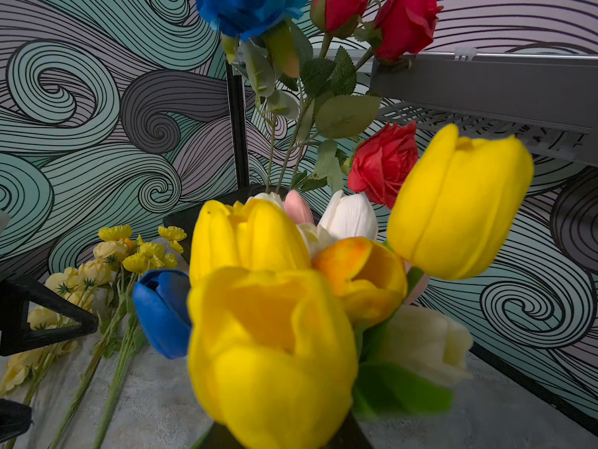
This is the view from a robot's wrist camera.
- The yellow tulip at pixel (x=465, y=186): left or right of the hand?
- Right.
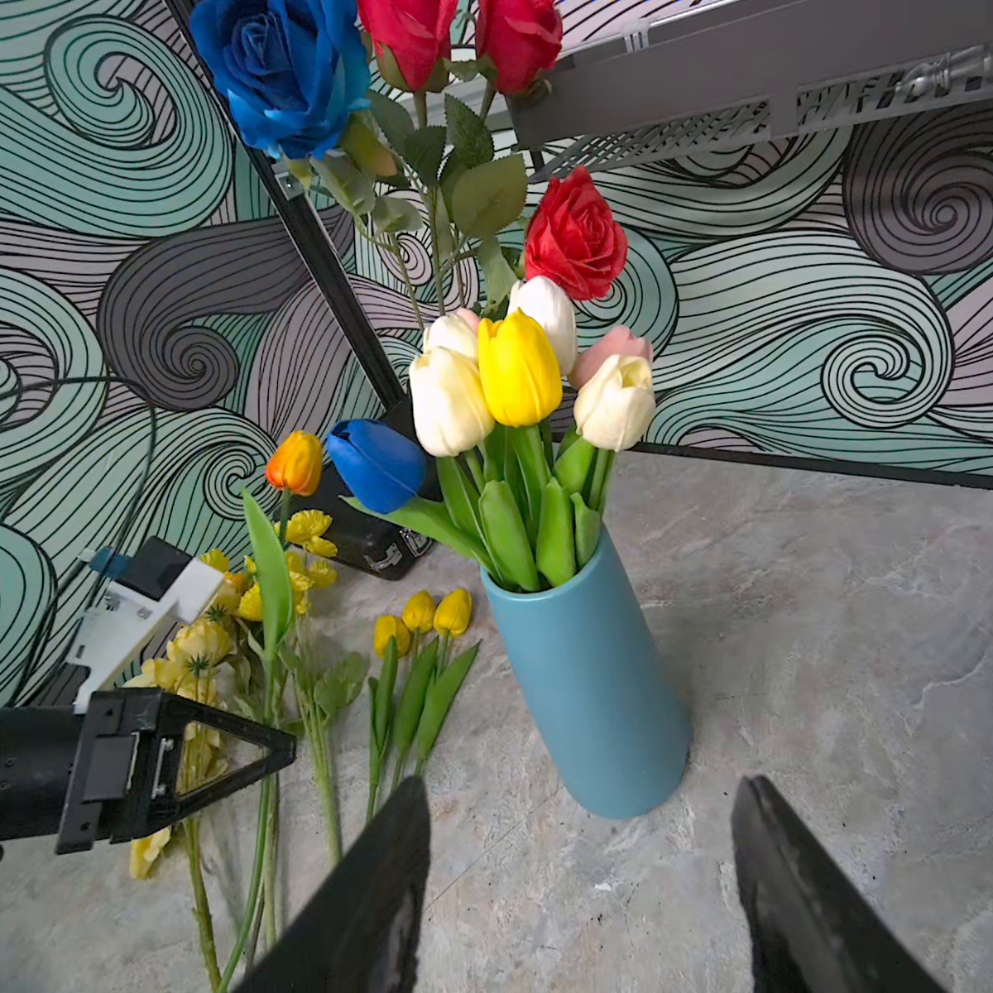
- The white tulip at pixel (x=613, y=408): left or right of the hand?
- Right.
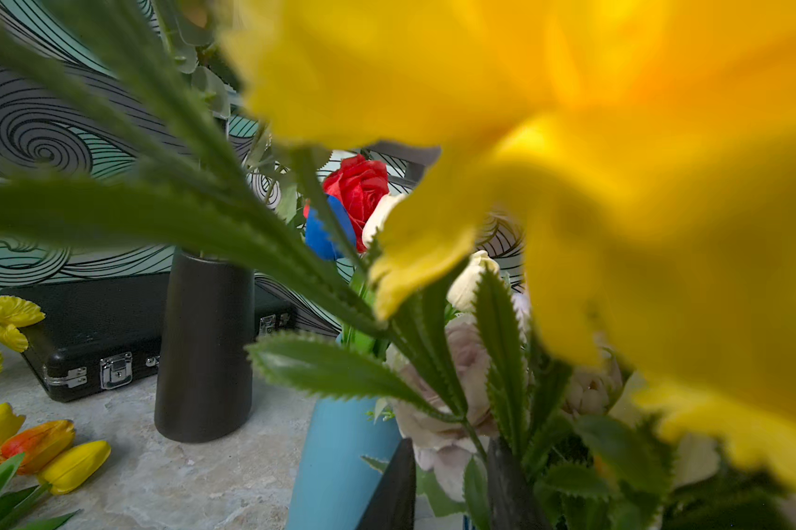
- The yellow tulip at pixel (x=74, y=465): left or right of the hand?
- Left.
